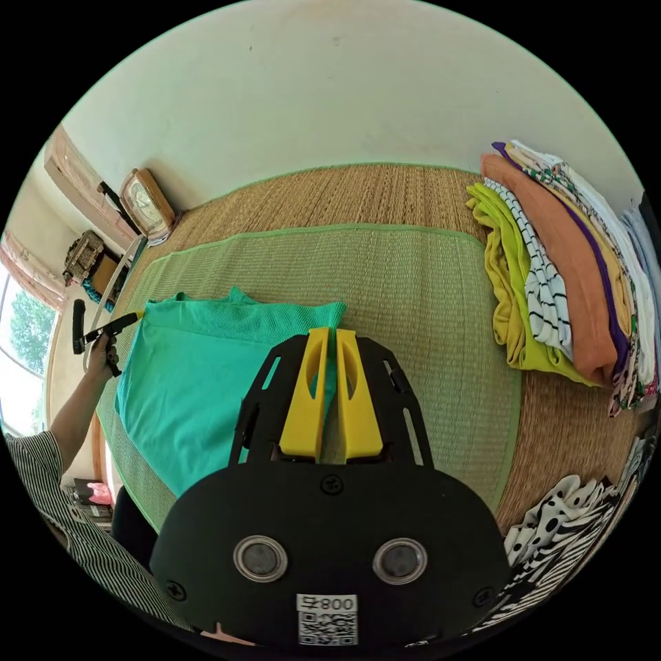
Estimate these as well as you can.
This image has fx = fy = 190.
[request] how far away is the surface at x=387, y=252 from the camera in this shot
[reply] 11 inches
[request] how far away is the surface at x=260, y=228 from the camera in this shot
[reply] 15 inches
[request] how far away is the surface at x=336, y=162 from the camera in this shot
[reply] 16 inches
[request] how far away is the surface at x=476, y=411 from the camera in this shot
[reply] 6 inches
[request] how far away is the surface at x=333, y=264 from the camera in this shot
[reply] 11 inches
